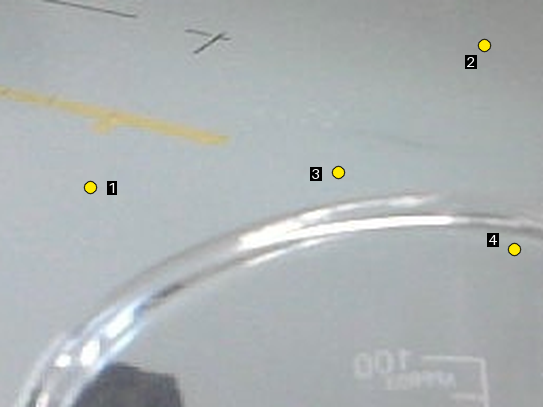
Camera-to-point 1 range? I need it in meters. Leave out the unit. 2.14
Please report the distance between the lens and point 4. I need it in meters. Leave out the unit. 0.12
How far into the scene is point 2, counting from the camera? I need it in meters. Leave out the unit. 2.63
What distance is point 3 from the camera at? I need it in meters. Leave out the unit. 2.15
